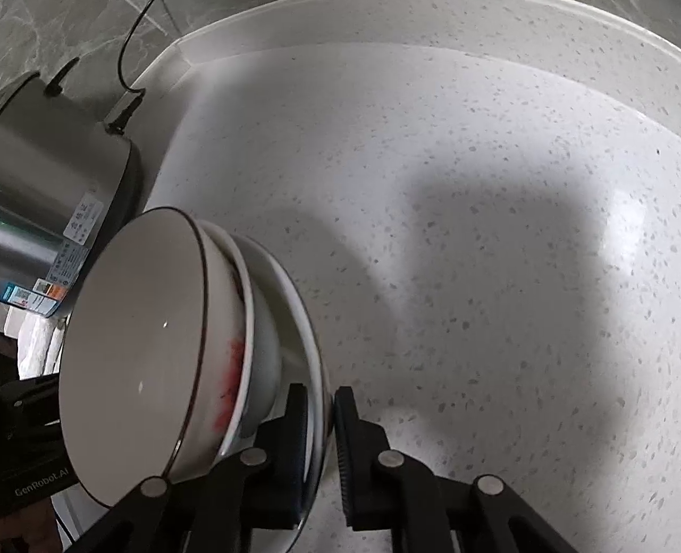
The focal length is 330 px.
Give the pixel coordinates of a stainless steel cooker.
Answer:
[35,185]

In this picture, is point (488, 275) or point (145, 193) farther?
point (145, 193)

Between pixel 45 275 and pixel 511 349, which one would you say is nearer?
pixel 511 349

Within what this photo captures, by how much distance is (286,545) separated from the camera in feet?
0.27

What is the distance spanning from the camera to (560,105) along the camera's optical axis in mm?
148

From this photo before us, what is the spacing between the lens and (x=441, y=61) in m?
0.20

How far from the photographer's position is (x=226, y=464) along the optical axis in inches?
2.68

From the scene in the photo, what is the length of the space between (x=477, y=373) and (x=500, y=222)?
2.79 inches

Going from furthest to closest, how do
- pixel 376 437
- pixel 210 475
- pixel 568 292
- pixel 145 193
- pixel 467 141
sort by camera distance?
pixel 145 193, pixel 467 141, pixel 568 292, pixel 376 437, pixel 210 475

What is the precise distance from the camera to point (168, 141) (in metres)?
0.33

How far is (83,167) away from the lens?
22.7 centimetres

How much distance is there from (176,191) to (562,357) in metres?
0.31

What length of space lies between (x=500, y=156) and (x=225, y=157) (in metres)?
0.21

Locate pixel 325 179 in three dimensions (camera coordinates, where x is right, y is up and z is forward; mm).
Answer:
(-8, 60, 194)

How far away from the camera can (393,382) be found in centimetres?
13.4

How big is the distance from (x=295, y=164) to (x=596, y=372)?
20.7 centimetres

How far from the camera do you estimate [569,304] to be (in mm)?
115

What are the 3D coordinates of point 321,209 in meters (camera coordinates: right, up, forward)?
(-0.010, 0.039, 0.185)

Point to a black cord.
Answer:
(142, 15)
